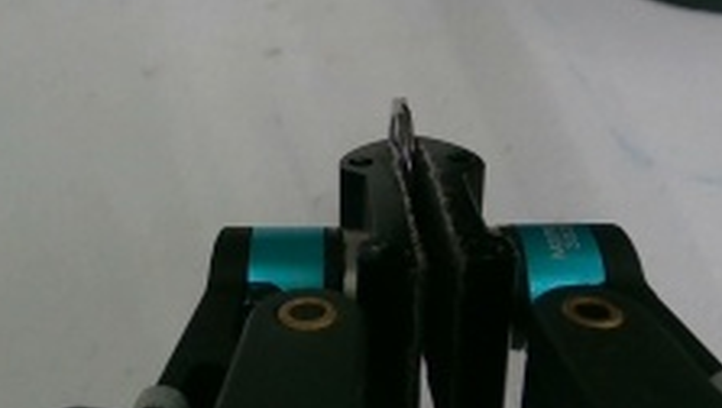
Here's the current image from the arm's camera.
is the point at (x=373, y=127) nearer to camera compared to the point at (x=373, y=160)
No.

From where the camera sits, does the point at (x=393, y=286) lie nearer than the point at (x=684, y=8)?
Yes.

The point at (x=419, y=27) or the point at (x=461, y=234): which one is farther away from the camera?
The point at (x=419, y=27).

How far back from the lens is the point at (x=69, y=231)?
6.7 inches.

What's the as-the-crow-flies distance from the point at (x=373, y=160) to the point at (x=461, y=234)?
1.3 inches.

